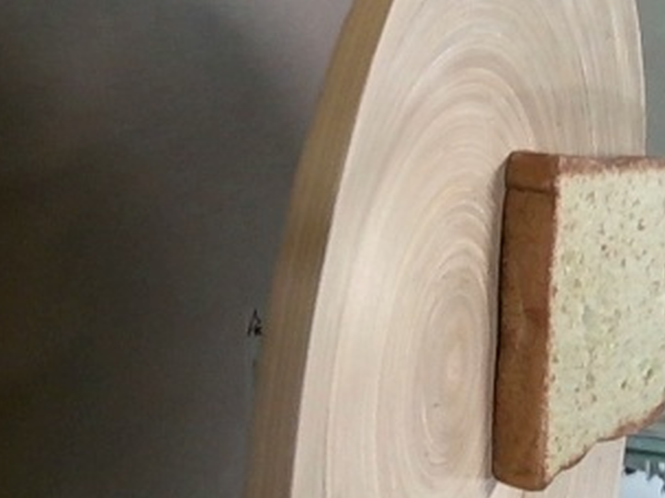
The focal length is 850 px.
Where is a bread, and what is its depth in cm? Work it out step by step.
Location: (604, 238)
Edges: (597, 441), (612, 158)
Apparent span = √((612 − 597)² + (441 − 158)²) = 283 px
True span ≈ 10.3 cm
Distance from the camera = focal length × true span ÷ apparent span = 850 × 10.3 ÷ 283 = 30.9 cm
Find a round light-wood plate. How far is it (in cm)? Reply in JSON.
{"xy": [488, 40], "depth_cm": 23.2}
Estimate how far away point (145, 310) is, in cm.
24.8
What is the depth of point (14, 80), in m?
0.198
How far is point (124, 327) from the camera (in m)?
0.238
